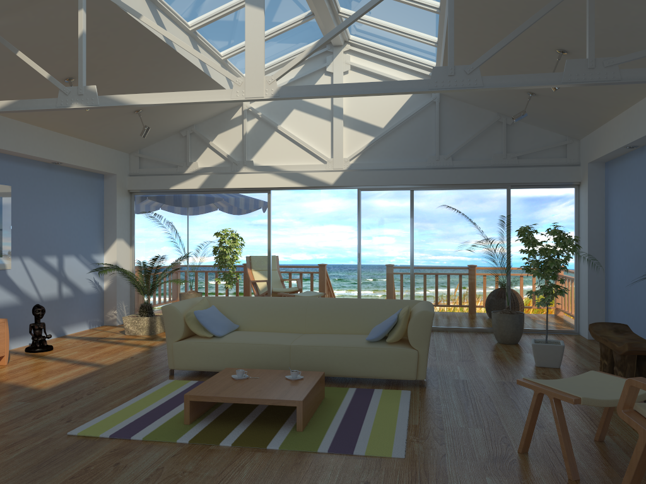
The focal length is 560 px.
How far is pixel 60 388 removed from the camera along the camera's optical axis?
4.64m

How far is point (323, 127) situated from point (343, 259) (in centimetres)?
689

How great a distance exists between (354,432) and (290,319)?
81.2 inches

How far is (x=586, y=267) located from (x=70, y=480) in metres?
6.29

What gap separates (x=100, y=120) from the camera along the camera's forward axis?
22.7 feet

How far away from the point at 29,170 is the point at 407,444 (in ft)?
18.2

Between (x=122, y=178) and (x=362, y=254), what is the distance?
372cm

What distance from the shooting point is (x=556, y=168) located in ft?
24.0

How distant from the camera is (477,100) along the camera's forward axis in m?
7.30

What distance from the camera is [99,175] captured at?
8040 mm

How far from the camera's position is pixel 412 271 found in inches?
304

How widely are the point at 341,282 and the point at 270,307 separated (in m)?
9.03

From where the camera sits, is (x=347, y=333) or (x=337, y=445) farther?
(x=347, y=333)

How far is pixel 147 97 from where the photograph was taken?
4150 mm

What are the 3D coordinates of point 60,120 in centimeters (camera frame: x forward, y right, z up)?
(653, -306, 142)

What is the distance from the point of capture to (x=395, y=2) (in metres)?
6.01

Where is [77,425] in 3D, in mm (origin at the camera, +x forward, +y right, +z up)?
(3713, -1631, -1216)

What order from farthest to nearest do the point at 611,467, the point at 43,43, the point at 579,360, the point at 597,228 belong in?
the point at 597,228
the point at 579,360
the point at 43,43
the point at 611,467

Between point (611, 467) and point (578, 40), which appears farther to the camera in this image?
point (578, 40)

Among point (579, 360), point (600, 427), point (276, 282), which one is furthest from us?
point (276, 282)

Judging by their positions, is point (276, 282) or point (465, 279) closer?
point (465, 279)

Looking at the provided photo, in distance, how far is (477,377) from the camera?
5026 millimetres

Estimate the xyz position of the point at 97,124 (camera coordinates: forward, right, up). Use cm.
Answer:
(701, -283, 147)
